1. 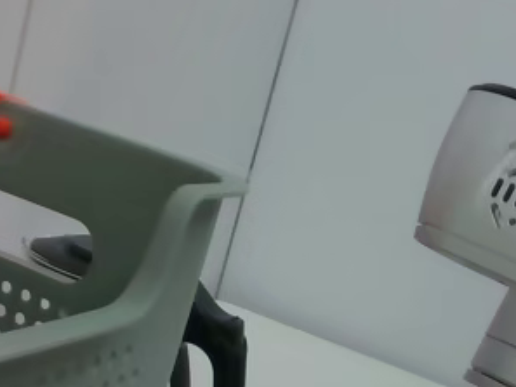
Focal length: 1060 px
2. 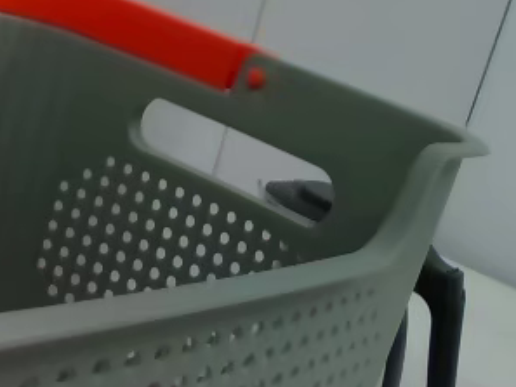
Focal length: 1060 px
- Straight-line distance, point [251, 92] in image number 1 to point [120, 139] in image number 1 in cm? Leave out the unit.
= 53.5
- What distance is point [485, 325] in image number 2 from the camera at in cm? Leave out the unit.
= 81.7
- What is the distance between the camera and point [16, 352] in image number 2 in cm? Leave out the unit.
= 21.0
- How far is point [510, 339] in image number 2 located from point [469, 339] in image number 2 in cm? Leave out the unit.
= 4.5
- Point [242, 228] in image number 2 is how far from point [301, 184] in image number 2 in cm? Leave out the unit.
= 10.6
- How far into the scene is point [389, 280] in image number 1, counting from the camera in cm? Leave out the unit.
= 92.1
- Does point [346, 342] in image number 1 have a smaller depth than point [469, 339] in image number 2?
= no
